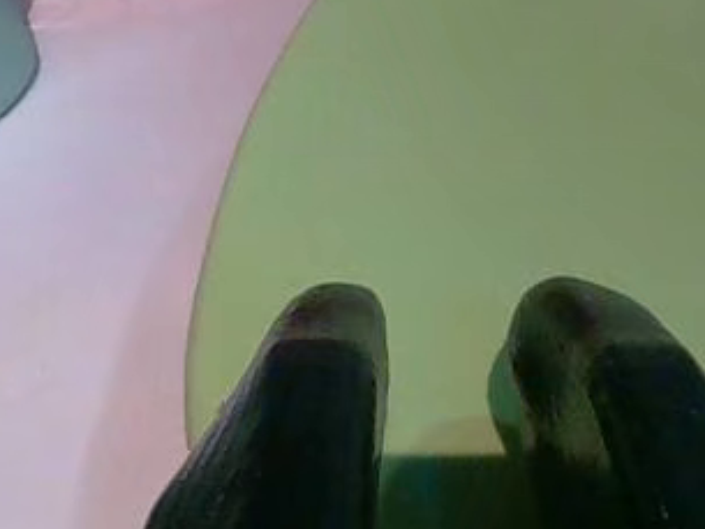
**The surface at column 40, row 82 and the surface at column 271, row 98: which one is nearer to the camera?**
The surface at column 271, row 98.

**depth from camera for the surface at column 535, row 49**
5.9 inches.

**Check which of the surface at column 414, row 393 and the surface at column 352, row 317 is farther from the camera.**
The surface at column 414, row 393.

**Please report the distance between the lens and the surface at column 685, row 368.**
3.0 inches.

**Along the viewing direction, how far away is the surface at column 507, row 449?**
4.1 inches.

